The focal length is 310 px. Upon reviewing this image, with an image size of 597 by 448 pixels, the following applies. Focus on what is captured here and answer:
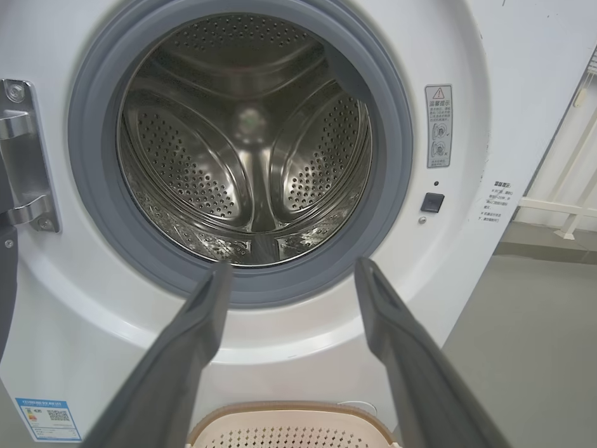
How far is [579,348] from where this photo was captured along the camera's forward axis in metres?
1.003

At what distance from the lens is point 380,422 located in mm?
443

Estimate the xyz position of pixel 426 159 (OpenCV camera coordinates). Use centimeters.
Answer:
(13.2, -6.7, 32.5)

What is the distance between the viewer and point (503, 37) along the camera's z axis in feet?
0.819

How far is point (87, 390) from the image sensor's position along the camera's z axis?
0.388 m

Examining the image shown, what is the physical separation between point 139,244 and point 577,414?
3.566ft

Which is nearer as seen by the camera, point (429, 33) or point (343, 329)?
point (429, 33)

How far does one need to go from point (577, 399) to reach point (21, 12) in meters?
1.293

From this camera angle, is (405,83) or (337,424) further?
(337,424)

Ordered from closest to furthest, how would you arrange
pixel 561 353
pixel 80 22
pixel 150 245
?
pixel 80 22, pixel 150 245, pixel 561 353

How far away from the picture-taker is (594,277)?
142.0 cm

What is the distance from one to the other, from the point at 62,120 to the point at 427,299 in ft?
1.389

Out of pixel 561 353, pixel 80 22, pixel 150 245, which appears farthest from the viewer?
pixel 561 353

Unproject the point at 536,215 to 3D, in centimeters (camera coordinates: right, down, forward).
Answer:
(109.1, -4.0, 140.8)

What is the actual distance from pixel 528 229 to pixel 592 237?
354mm

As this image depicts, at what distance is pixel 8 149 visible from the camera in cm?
25.2

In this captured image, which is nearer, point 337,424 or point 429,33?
point 429,33

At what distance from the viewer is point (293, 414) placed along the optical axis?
42.9cm

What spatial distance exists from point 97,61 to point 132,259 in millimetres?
195

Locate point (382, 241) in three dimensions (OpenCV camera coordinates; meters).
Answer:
(0.100, 0.021, 0.368)

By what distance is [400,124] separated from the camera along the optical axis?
0.305 metres

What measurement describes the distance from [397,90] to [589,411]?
3.380 feet

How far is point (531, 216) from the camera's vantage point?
1.408 meters
